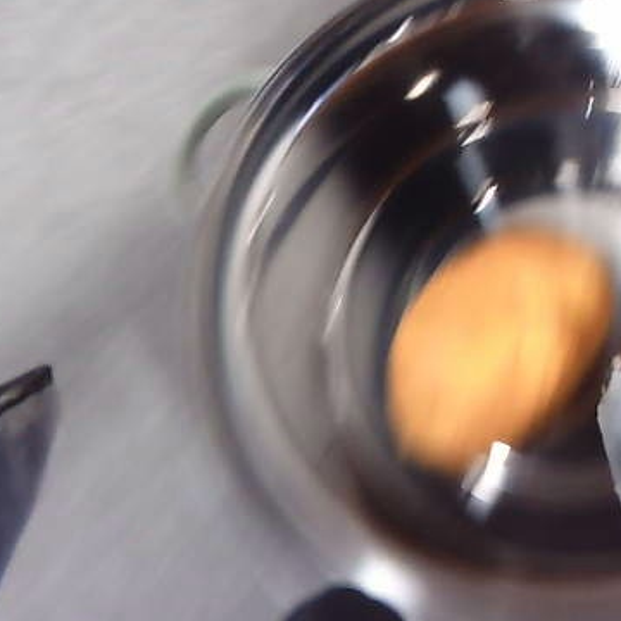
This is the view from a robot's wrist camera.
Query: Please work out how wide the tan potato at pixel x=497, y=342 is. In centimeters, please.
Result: 6 centimeters
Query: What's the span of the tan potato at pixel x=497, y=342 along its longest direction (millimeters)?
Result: 95 millimeters
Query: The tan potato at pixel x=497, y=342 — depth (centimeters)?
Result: 26 centimeters
